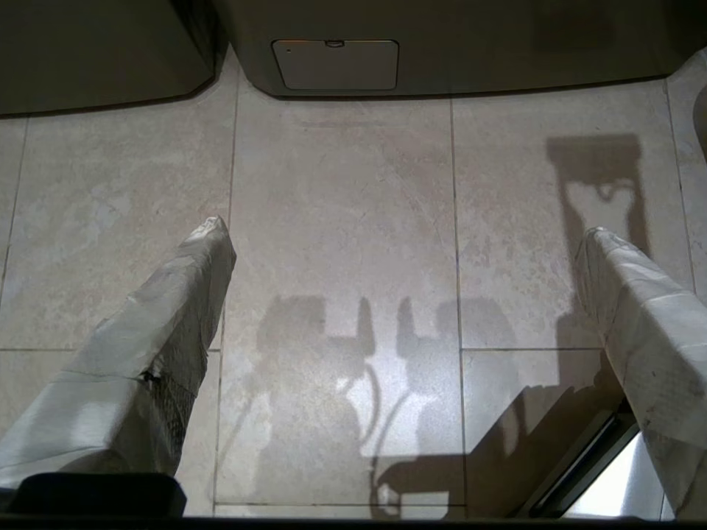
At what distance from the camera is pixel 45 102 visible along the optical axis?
2.305ft

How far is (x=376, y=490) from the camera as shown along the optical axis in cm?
61.5

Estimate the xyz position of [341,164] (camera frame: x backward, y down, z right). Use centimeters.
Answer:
(-71.3, -15.1, -1.7)

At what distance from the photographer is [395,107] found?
28.66 inches

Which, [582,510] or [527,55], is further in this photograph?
[527,55]

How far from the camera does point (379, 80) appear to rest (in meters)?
0.670

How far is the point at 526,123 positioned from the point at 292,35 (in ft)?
1.206

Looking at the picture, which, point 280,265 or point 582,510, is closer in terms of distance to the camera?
point 582,510

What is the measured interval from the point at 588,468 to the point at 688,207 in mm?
471

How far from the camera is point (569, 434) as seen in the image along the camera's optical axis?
2.033ft

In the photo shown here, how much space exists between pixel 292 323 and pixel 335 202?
0.614 ft

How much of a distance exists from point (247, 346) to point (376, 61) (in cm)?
42.2

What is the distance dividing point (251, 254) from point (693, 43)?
2.200 feet

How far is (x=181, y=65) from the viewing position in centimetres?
66.7

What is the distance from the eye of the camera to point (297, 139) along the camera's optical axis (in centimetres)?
72.4

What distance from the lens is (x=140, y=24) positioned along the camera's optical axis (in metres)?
0.575

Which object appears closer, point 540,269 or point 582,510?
point 582,510

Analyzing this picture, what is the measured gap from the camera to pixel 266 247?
689mm

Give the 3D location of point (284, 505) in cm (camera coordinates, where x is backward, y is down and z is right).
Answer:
(-61.5, 31.3, -8.9)

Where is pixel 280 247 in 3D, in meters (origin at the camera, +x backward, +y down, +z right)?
(-0.688, -0.026, -0.104)

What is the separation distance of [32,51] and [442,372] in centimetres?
66.9
